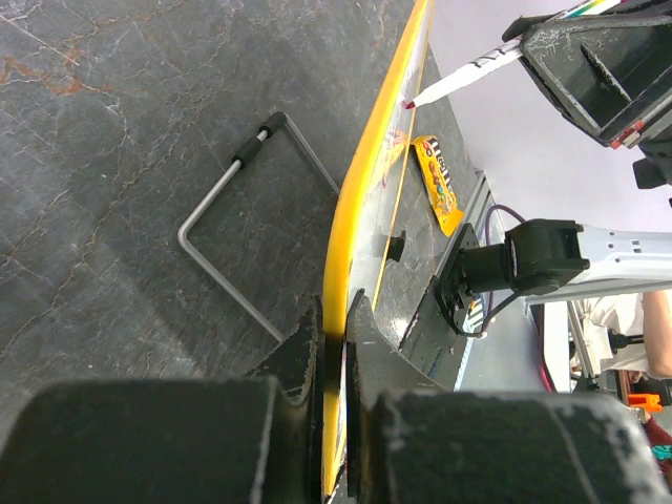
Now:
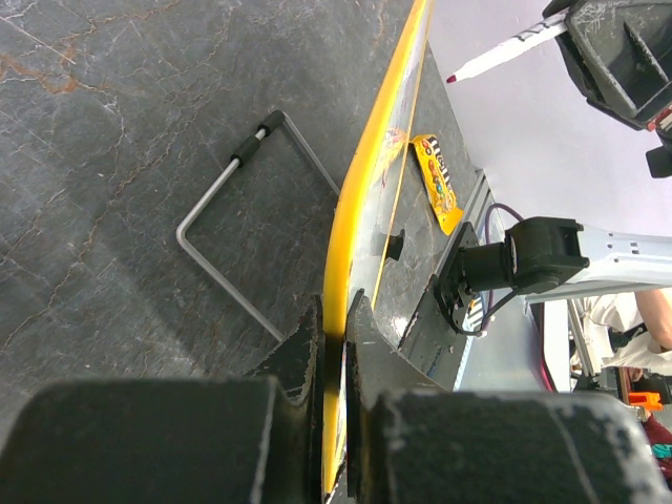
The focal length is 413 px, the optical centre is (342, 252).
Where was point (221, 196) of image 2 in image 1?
[222, 197]
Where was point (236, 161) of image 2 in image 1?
[238, 162]
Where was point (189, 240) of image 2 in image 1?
[191, 242]
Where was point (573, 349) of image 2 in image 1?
[573, 350]
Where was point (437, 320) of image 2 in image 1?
[437, 321]
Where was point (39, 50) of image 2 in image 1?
[43, 52]
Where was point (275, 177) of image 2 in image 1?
[277, 179]
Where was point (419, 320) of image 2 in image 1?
[420, 321]
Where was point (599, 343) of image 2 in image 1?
[598, 345]
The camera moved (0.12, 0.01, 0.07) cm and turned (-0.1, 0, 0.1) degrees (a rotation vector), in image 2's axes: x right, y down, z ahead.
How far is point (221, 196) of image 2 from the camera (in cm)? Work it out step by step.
In image 1: (222, 197)
Lens distortion: small
Corrected for the turn = (222, 197) rotated by (0.1, 0, -0.1) degrees = (222, 196)
Disparity in x = 222 - 221 = 1 px, too small to triangulate
Estimated depth ≈ 26.3 cm
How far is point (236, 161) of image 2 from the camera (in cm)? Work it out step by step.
In image 1: (238, 162)
Lens distortion: small
Corrected for the turn = (238, 162) rotated by (0.1, 0, -0.1) degrees = (238, 161)
Disparity in x = 238 - 236 = 2 px, too small to triangulate
Estimated depth ≈ 27.3 cm
